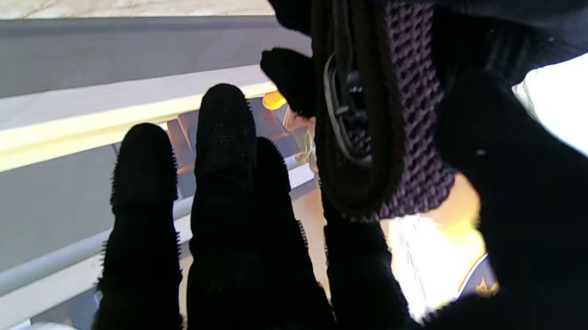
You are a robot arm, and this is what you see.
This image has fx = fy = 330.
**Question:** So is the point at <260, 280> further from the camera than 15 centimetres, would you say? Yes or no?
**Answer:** No

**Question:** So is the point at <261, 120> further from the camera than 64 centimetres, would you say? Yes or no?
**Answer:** No

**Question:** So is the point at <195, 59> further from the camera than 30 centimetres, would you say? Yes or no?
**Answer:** Yes

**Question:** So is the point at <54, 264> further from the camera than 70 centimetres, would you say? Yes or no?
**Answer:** No

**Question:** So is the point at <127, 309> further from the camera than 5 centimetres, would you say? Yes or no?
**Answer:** Yes

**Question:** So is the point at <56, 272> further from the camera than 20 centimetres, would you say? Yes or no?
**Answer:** Yes

